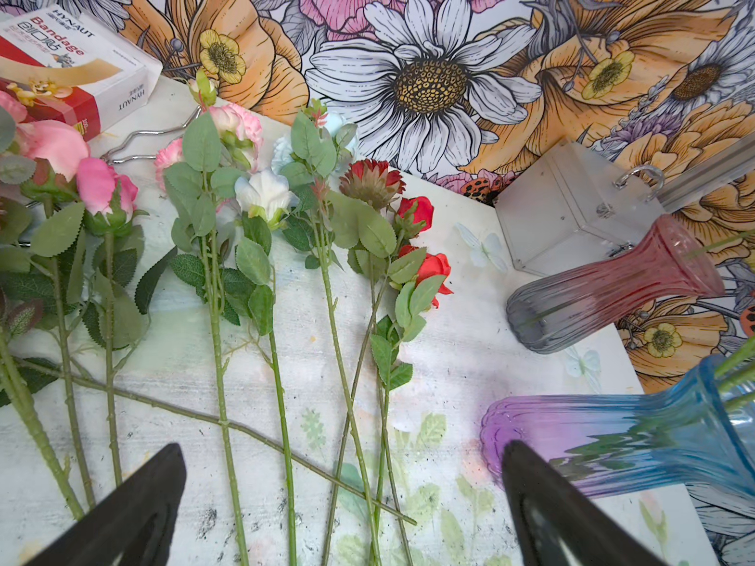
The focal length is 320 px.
[request] Which side would I find the stem at pixel (109, 235) on relative to my fingers, left or right?
[reply] left
[request] What side-to-side motion aligns the claw with the pink ruffled bloom at pixel (48, 139)? No need to be exact. Spell it out.
[reply] left: two hundred forty-five millimetres
[request] Is the white bloom at pixel (266, 197) left or right of the robot hand?
[reply] left
